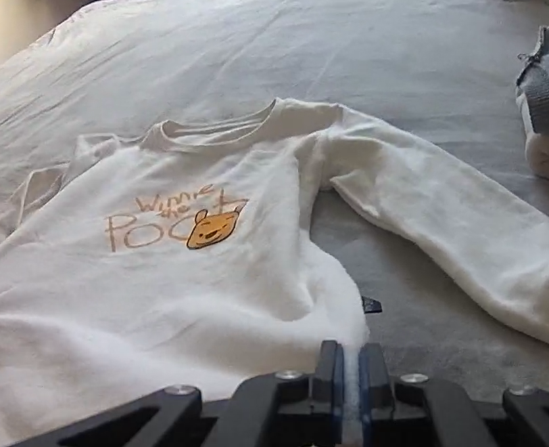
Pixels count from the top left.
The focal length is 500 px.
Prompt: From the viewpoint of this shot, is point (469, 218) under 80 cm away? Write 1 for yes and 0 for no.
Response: 1

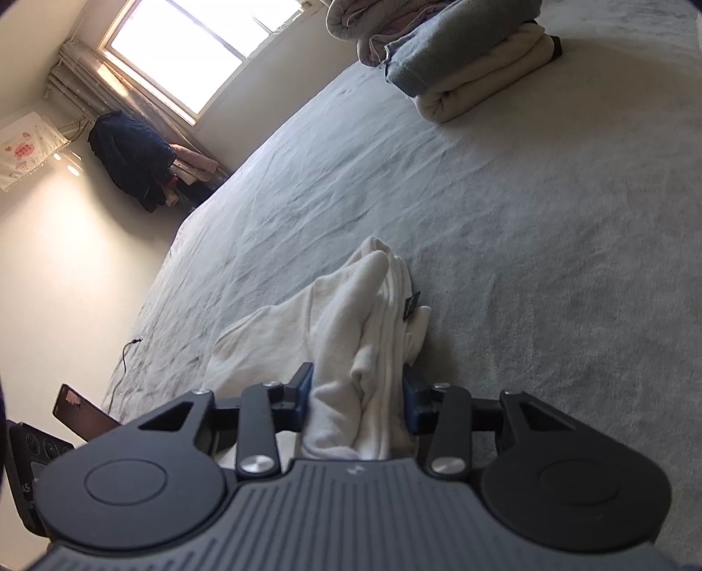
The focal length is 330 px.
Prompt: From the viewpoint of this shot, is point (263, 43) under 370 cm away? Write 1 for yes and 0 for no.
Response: 1

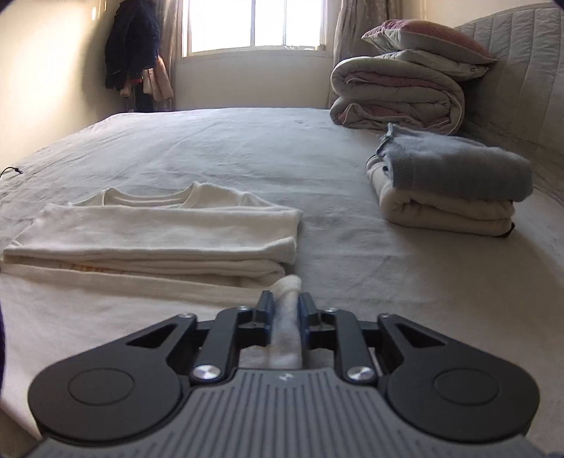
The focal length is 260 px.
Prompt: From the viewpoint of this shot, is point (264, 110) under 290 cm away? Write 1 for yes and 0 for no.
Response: 1

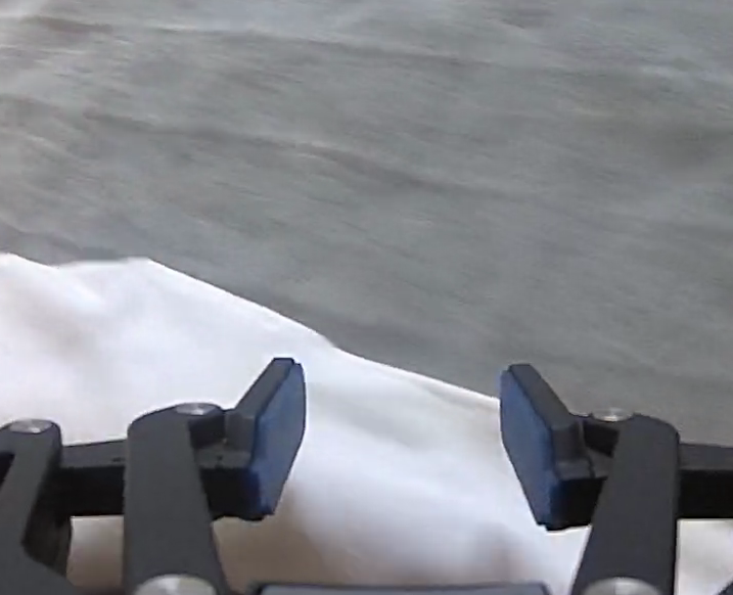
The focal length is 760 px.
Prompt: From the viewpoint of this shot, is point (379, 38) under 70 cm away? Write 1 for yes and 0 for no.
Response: 1

